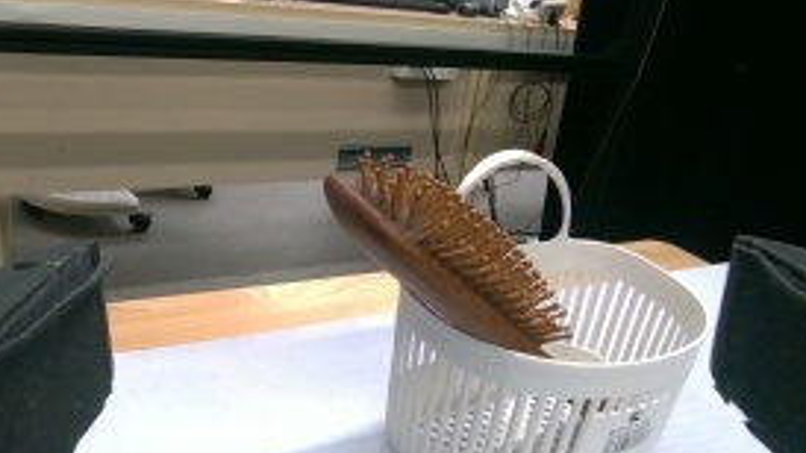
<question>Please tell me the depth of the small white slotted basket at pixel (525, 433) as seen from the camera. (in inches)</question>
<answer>11.1 inches.</answer>
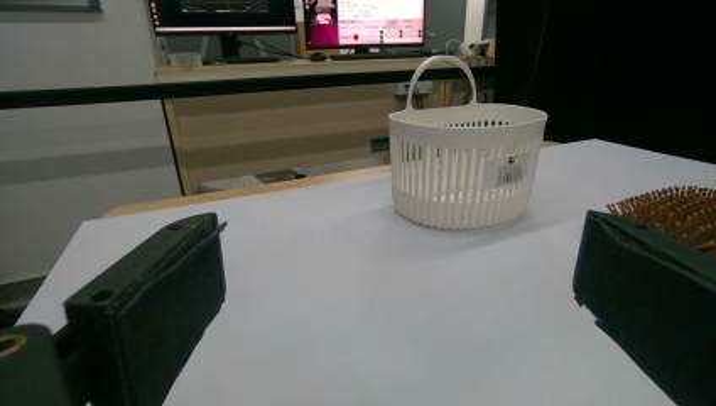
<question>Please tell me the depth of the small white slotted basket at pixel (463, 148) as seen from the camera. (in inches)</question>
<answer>12.4 inches.</answer>
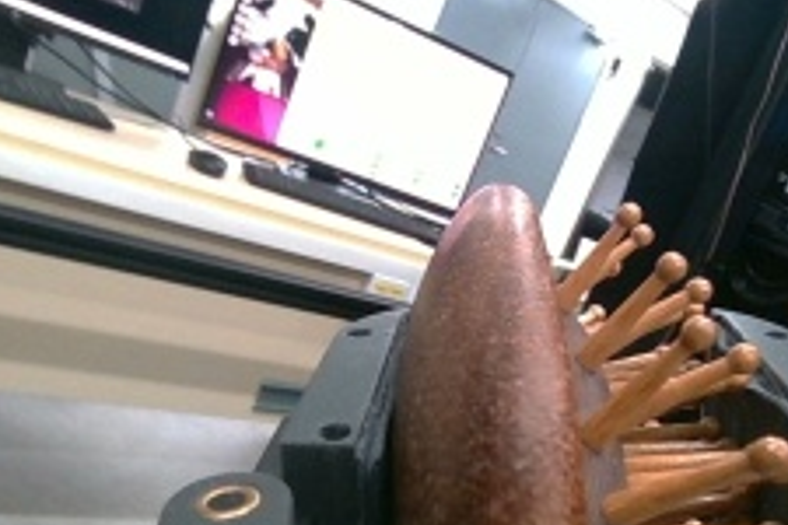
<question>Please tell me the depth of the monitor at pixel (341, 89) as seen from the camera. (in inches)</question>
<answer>63.3 inches.</answer>
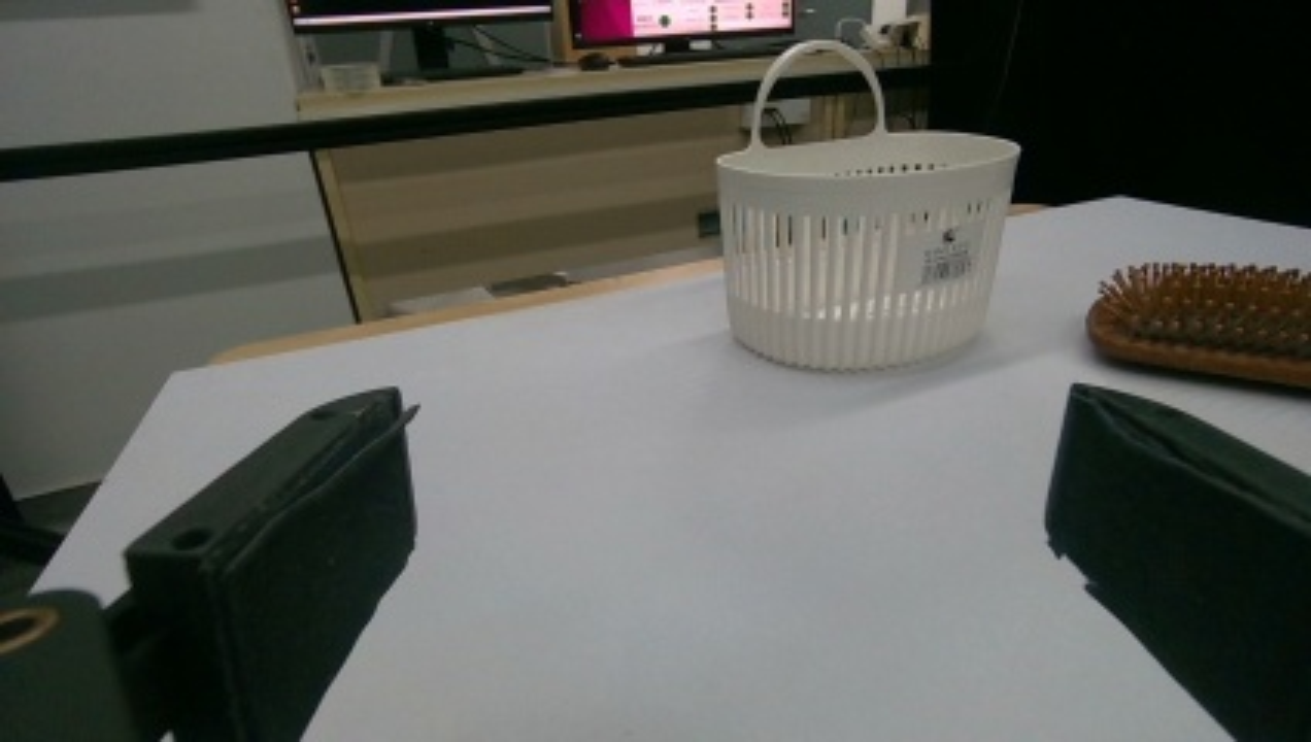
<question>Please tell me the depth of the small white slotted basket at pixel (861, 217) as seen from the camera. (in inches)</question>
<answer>12.0 inches.</answer>
